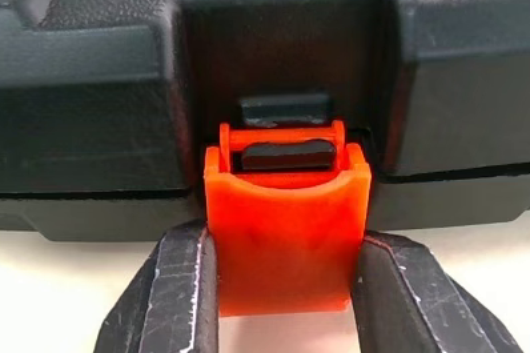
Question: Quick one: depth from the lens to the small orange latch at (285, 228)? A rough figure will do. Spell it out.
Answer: nine centimetres

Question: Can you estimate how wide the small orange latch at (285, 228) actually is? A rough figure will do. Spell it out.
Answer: three centimetres

